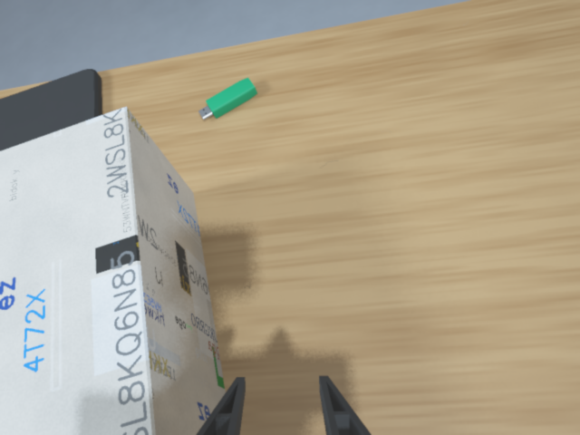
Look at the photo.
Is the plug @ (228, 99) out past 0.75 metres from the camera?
no
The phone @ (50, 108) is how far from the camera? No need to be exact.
around 0.35 metres
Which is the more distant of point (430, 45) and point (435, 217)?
point (430, 45)
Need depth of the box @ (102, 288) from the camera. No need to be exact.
around 0.19 metres
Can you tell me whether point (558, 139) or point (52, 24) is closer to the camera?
point (558, 139)
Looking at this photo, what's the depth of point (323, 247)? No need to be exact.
around 0.26 metres
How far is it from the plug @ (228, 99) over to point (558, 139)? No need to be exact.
around 0.18 metres
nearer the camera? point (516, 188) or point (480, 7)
point (516, 188)
